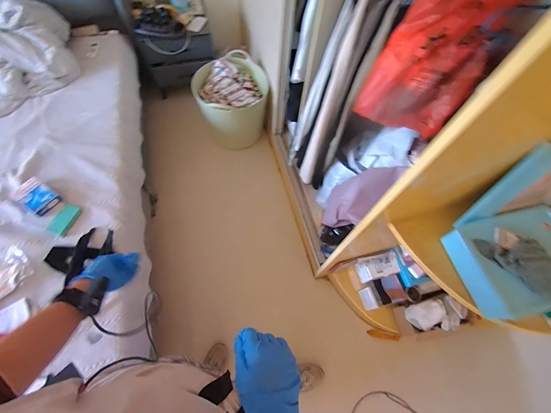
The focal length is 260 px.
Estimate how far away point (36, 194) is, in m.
1.013
